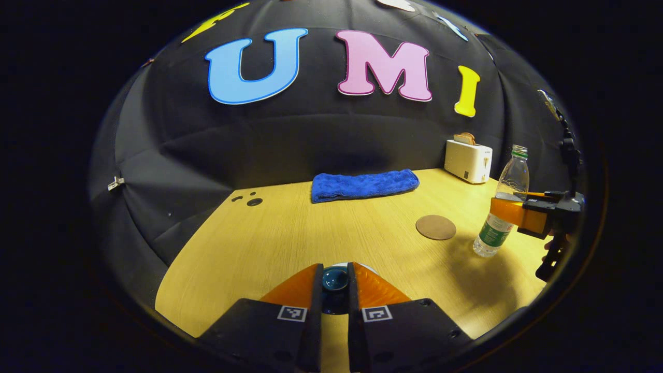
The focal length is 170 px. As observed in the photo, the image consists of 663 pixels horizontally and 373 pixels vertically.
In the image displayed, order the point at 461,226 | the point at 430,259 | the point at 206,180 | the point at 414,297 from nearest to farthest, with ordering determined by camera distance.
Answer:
the point at 414,297 → the point at 430,259 → the point at 461,226 → the point at 206,180

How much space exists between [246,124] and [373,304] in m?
0.548

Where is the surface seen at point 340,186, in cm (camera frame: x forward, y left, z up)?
(50.8, -2.7, 0.9)

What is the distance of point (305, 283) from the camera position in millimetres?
103

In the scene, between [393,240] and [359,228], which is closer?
[393,240]

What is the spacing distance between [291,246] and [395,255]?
0.642 feet

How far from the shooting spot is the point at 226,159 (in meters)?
0.477

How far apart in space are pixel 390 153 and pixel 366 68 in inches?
13.59

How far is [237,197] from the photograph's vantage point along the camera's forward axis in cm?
54.6

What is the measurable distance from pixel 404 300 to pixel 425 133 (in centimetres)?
62.6

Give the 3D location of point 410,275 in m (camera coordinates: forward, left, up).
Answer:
(0.201, -0.122, -0.152)

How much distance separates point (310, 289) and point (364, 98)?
1.756ft

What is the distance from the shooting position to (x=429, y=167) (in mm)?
606

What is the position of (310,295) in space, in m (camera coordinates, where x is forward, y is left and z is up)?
(0.087, 0.014, -0.079)

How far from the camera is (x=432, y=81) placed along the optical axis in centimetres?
39.3

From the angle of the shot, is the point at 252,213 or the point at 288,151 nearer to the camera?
the point at 252,213

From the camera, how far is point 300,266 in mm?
247

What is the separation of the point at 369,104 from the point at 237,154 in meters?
0.466

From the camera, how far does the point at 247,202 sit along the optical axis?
504 mm

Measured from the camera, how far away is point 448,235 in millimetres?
267

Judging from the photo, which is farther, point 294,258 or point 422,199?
point 422,199

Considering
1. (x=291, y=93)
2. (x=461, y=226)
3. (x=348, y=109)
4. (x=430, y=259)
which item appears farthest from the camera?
(x=348, y=109)

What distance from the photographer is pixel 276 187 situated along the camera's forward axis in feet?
2.012
